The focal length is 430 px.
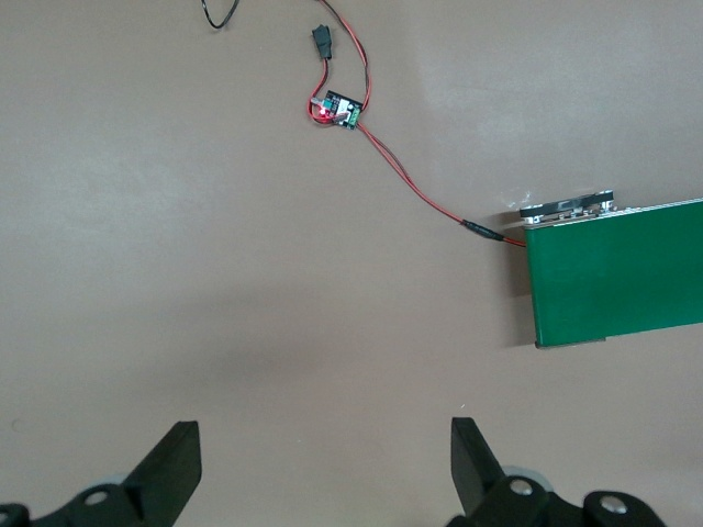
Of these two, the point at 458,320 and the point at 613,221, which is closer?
the point at 613,221

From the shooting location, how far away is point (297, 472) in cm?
65.0

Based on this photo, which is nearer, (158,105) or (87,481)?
(158,105)

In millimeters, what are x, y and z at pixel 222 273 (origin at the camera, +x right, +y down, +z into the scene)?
(-187, 8, 599)

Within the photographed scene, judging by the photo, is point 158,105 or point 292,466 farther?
point 292,466

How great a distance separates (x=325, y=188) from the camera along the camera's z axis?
1.878ft

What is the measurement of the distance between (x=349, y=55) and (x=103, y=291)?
475mm

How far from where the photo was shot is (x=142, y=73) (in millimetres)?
555

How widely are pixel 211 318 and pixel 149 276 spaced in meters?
0.106

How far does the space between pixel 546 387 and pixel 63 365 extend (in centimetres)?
71.6

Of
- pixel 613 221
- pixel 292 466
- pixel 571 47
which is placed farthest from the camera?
pixel 292 466

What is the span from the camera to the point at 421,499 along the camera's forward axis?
0.648 meters

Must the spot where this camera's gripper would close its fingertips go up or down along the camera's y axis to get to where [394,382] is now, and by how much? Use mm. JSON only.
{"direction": "down", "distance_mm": 104}

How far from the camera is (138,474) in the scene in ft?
0.379

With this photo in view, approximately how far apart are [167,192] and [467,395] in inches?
20.14

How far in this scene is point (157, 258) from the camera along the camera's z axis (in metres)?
0.600

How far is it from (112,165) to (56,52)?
6.16 inches

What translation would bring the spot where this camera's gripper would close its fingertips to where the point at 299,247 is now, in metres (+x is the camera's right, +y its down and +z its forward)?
(-0.066, -0.091, 0.424)

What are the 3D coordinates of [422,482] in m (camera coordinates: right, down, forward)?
(0.102, 0.326, 0.643)

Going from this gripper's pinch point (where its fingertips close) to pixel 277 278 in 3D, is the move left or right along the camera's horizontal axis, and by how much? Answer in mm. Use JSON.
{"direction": "left", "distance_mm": 98}

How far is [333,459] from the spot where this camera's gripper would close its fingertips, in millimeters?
531

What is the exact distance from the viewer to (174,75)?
0.554 meters

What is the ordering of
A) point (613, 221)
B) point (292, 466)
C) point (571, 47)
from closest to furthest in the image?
point (613, 221) < point (571, 47) < point (292, 466)

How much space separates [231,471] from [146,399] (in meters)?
0.171

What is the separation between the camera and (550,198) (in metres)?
0.562

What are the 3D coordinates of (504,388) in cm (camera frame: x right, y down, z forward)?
(21.6, 17.3, 61.2)

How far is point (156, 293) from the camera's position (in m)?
0.609
